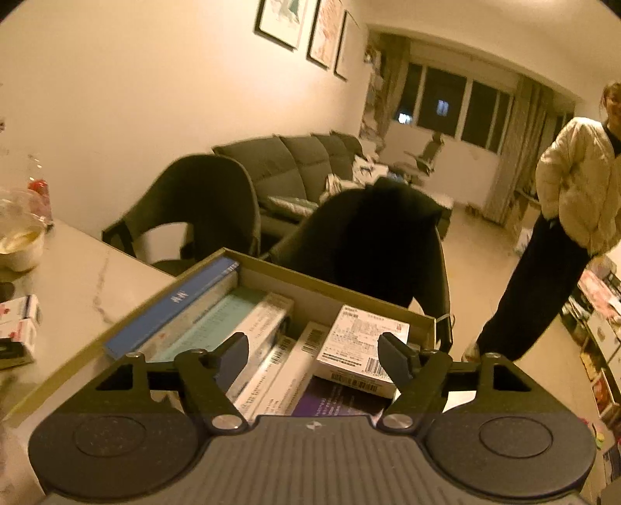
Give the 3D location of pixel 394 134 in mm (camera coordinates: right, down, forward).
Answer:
(1270, -2057, 4067)

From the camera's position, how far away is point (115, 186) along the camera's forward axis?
0.799 meters

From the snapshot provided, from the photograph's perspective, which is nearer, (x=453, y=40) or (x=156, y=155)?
(x=156, y=155)

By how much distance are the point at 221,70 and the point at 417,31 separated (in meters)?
2.947

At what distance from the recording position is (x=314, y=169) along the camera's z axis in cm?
192.5

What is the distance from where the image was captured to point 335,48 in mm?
2107

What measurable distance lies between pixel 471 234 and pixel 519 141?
6.466 ft

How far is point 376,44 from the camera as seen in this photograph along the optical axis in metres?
3.095

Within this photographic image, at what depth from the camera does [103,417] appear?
0.046 m

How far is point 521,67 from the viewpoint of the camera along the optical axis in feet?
7.190

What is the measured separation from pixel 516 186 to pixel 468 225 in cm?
128.4

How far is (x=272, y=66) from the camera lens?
1.409 m

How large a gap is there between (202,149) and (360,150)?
7.678 feet

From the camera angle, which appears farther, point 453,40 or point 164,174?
point 453,40

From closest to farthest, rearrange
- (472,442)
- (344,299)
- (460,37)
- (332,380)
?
(472,442)
(332,380)
(344,299)
(460,37)

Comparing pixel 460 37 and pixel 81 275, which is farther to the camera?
pixel 460 37

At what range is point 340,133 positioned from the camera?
2.999 meters

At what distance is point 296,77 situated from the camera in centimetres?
172.0

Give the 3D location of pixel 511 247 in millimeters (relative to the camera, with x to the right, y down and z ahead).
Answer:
(2657, -272, 3240)

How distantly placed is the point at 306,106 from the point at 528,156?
374.3 centimetres

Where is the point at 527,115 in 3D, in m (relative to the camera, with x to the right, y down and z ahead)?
(3.352, -2.382, 3.156)

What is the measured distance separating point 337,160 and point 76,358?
2496 millimetres

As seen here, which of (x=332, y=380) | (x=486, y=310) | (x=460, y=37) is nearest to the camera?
(x=332, y=380)
